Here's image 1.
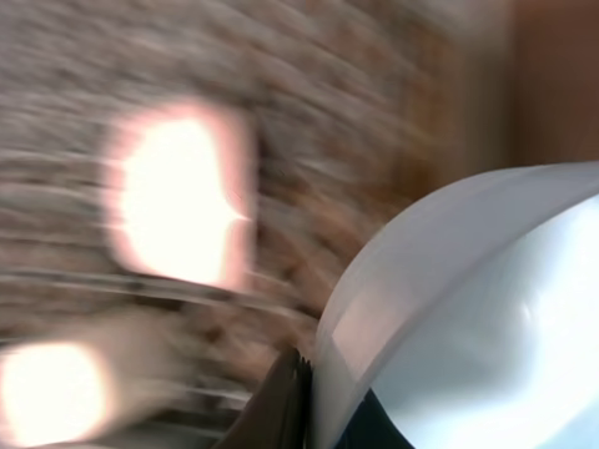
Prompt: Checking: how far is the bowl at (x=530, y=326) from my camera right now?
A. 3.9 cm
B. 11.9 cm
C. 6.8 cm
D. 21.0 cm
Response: B

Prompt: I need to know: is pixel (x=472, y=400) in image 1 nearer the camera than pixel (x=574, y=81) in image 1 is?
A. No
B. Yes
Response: B

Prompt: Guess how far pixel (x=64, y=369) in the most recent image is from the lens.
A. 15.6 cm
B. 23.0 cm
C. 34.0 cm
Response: B

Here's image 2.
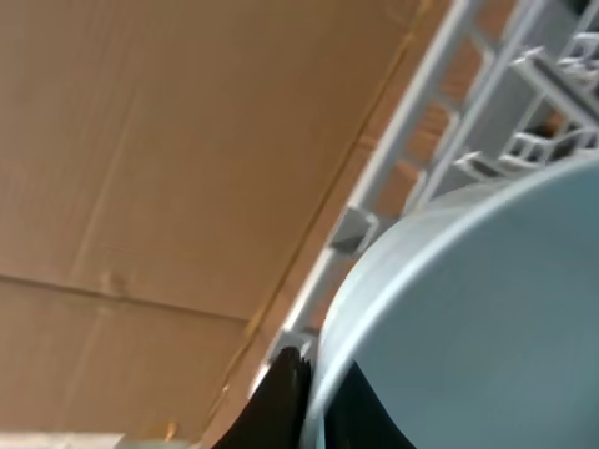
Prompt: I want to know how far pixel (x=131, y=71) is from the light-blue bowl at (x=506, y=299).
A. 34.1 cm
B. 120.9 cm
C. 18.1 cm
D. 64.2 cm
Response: A

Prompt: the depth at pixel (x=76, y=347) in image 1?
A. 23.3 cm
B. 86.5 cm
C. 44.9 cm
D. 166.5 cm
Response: A

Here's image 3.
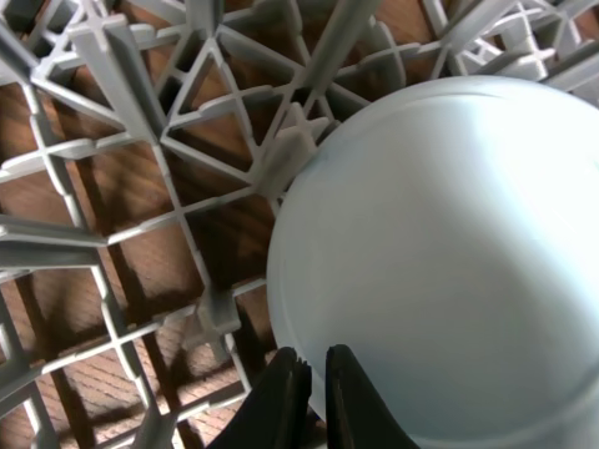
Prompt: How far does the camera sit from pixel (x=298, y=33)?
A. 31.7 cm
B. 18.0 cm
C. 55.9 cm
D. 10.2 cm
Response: B

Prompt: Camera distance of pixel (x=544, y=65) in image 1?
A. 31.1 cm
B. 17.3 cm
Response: A

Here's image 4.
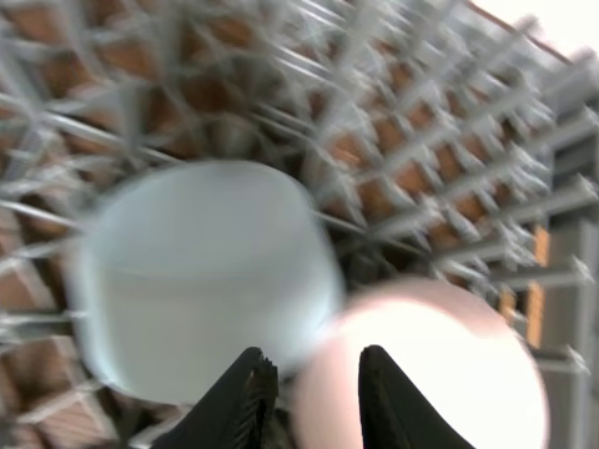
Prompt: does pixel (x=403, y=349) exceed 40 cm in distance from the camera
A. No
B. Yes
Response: A

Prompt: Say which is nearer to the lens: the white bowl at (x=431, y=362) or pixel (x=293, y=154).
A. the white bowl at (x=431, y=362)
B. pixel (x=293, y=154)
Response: A

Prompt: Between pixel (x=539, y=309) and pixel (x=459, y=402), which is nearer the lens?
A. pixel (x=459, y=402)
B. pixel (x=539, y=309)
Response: A

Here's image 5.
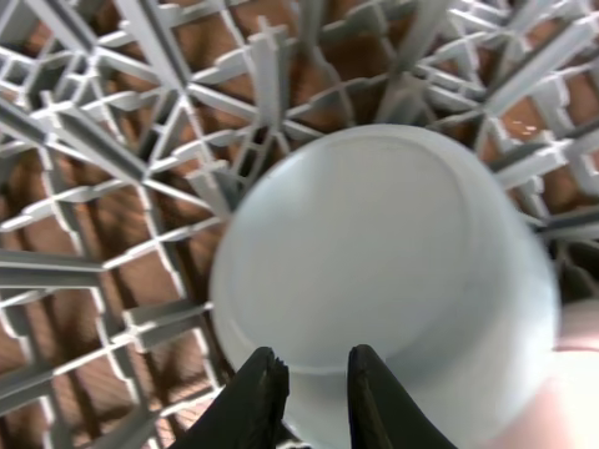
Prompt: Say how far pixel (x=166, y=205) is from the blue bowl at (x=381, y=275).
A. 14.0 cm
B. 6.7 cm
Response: A

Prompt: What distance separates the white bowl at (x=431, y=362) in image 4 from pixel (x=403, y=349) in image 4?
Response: 1.2 cm

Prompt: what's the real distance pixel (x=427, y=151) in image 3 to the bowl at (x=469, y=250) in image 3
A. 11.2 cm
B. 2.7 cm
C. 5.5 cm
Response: B

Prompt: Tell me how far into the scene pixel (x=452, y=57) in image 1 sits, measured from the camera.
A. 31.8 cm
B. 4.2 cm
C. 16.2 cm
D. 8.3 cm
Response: A

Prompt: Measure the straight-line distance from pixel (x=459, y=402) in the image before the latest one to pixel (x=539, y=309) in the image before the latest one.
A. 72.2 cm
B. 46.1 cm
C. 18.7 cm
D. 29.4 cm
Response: C

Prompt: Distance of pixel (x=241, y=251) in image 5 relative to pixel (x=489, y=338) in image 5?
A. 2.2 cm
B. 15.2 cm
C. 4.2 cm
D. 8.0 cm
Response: D

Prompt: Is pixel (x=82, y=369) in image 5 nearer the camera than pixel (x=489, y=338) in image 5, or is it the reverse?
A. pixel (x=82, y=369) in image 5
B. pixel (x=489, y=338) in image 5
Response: B

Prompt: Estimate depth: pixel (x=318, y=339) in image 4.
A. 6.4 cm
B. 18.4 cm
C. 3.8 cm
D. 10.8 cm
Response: B

